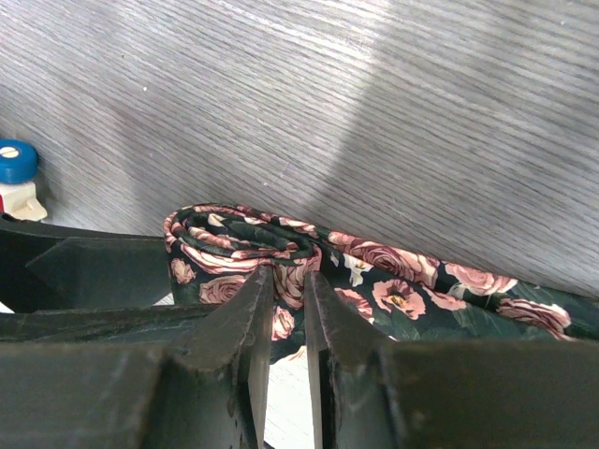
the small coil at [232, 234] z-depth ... 15.4 centimeters.
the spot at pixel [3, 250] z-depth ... 15.2 centimeters.
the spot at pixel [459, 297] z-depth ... 12.8 centimeters.
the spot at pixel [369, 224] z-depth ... 14.1 centimeters.
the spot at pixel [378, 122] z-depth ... 12.4 centimeters.
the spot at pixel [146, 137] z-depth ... 18.3 centimeters.
